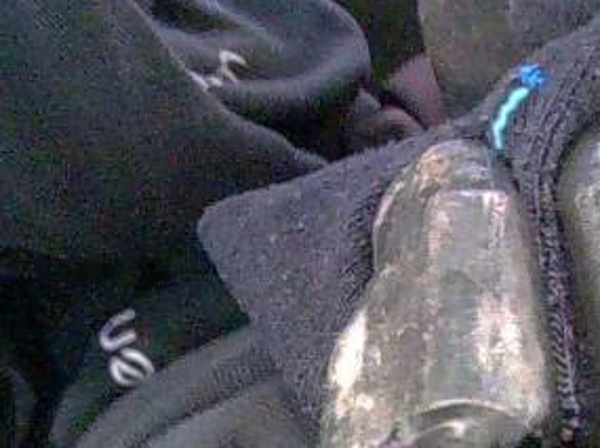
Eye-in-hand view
Operator: Could you work out the distance between the spot at 104,169 and the spot at 575,417 (centimeters)? Reply in plain English.
Robot: The spot at 104,169 and the spot at 575,417 sit about 13.3 cm from each other.
Operator: Could you work out the distance between the spot at 586,310 and the spot at 278,230 (centimeters)? Reply in plain English.
Robot: The spot at 586,310 and the spot at 278,230 sit about 5.2 cm from each other.
Operator: Could you work out the distance between the spot at 577,34 and the spot at 552,93 (centimeters)? Reply in plain English.
Robot: The spot at 577,34 and the spot at 552,93 sit about 1.4 cm from each other.
Operator: Now determine: the spot at 552,93 or the spot at 586,310, which is farther from the camera? Reply in plain English.
Robot: Between the spot at 552,93 and the spot at 586,310, the one lying at greater depth is the spot at 552,93.
